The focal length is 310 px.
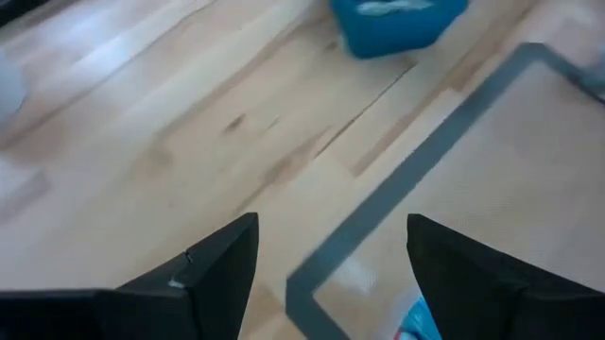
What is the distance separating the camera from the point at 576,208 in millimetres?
304

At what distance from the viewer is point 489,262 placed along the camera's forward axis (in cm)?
7.0

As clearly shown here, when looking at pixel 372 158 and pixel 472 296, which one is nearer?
pixel 472 296

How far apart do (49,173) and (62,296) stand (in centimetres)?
33.7

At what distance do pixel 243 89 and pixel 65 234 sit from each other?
21.7cm

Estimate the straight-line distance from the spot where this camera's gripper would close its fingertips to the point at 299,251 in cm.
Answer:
17.8

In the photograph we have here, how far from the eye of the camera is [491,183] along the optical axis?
1.011ft

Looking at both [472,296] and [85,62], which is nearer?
[472,296]

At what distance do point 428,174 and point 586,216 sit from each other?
16.1 cm

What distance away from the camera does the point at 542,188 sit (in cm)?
30.9

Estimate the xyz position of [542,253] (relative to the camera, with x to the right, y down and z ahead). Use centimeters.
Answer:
(22.5, 7.7, 28.7)

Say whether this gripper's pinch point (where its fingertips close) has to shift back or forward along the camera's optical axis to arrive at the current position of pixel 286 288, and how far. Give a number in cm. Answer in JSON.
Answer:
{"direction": "forward", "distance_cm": 15.9}

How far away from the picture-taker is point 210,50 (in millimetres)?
345

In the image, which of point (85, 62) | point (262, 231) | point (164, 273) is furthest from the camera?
point (85, 62)

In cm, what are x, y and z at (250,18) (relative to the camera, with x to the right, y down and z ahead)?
(-6.6, -18.4, 36.2)

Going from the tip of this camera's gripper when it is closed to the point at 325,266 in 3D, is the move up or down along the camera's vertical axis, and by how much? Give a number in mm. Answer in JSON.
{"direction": "down", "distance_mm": 66}

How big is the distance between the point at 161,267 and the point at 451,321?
73mm

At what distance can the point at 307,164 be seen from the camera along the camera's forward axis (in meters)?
0.306

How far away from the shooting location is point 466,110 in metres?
0.334

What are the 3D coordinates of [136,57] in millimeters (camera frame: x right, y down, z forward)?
(-188, -129, 338)

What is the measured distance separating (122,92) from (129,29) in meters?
0.084

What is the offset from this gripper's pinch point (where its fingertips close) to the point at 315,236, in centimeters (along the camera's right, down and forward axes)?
(-0.1, 4.0, 17.4)

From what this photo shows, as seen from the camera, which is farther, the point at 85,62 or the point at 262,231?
the point at 85,62

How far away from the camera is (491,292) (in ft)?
0.212

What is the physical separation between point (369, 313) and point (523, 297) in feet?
0.757

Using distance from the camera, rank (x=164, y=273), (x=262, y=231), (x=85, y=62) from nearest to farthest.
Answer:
(x=164, y=273) → (x=262, y=231) → (x=85, y=62)

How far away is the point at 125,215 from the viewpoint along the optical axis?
11.10 inches
